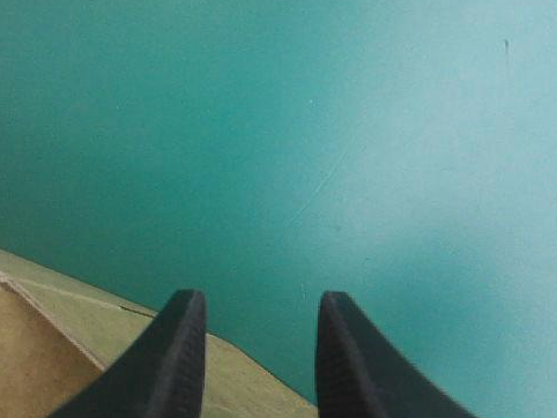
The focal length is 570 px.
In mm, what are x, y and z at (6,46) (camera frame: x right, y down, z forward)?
(-173, -103, 354)

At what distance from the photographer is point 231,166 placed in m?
0.308

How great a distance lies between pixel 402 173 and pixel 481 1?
92 mm

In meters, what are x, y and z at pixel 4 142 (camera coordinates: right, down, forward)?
(-0.170, -0.041, 0.348)

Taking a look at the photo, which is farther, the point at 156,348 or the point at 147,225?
the point at 147,225

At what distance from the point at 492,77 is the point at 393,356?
22.0 cm

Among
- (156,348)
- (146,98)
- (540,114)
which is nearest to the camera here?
(156,348)

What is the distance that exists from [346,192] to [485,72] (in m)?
0.088

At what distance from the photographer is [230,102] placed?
1.021 feet

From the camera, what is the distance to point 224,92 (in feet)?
1.025

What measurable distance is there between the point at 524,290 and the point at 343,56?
143 millimetres

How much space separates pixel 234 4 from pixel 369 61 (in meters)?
0.084

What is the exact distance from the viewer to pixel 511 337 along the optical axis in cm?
26.8

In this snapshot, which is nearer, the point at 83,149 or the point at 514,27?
the point at 514,27

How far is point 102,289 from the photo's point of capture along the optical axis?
1.052 ft

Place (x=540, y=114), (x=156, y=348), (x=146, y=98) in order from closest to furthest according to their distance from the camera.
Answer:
(x=156, y=348)
(x=540, y=114)
(x=146, y=98)

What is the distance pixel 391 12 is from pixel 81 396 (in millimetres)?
262

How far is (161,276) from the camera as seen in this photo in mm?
313

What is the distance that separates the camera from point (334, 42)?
11.75 inches

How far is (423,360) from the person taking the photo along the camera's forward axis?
277 mm

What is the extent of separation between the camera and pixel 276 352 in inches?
11.58

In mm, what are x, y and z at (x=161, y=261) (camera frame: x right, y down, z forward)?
(-65, 29, 314)
